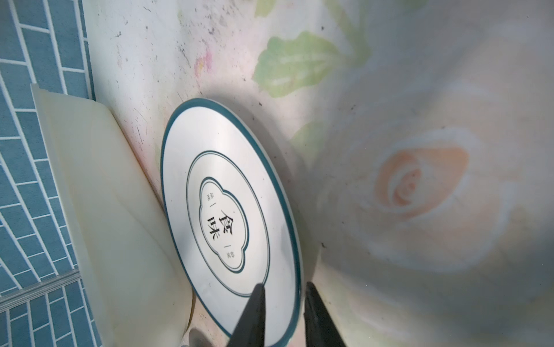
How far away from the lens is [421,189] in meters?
0.073

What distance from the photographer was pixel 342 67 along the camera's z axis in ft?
0.270

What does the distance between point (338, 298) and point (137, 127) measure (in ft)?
1.092

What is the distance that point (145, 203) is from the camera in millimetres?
256

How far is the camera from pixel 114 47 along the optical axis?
282 millimetres

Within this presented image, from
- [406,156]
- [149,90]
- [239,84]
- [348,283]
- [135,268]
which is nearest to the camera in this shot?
[406,156]

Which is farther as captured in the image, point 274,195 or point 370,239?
point 274,195

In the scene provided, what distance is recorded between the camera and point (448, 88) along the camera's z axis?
0.205ft

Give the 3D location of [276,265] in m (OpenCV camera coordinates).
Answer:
(-0.003, 0.049, 0.122)

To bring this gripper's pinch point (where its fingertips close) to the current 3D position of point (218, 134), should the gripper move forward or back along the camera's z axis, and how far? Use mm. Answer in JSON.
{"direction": "forward", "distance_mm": 38}

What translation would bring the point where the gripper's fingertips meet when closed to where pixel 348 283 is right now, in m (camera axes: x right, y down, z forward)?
(0.035, -0.002, 0.006)

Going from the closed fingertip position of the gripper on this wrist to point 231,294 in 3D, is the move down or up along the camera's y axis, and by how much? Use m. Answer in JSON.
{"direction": "down", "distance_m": 0.044}

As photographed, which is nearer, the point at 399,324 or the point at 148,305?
the point at 399,324

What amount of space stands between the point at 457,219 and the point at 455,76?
0.145 feet

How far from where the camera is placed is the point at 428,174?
2.77 inches

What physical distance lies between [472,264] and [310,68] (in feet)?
0.315

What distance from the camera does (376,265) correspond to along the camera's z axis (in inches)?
3.50

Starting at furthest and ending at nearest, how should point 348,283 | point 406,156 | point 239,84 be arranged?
1. point 239,84
2. point 348,283
3. point 406,156

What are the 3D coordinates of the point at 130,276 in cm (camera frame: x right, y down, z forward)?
(-15.0, 8.8, 19.2)

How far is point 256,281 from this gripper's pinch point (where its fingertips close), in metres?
0.056

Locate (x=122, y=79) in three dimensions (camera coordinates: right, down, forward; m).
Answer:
(-0.237, -0.143, 0.289)

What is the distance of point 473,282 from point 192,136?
0.179 metres

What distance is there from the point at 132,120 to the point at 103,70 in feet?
0.497

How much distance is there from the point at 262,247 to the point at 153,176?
235 millimetres

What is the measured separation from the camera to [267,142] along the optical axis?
0.119 metres

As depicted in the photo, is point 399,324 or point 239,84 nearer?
point 399,324

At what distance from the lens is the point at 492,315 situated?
0.217 feet
